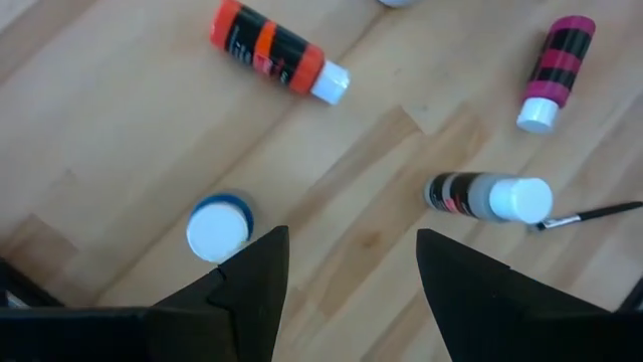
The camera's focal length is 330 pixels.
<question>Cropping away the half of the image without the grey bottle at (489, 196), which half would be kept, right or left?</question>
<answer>right</answer>
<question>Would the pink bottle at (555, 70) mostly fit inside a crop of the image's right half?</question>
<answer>yes</answer>
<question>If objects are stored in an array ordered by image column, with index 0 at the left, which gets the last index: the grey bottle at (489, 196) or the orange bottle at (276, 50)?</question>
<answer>the grey bottle</answer>
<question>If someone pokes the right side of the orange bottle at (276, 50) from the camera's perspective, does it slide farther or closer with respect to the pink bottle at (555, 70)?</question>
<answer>farther</answer>
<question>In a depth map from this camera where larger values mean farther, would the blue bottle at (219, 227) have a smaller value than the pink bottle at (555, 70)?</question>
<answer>yes</answer>
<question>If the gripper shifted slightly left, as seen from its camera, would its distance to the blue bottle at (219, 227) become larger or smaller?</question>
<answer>smaller</answer>
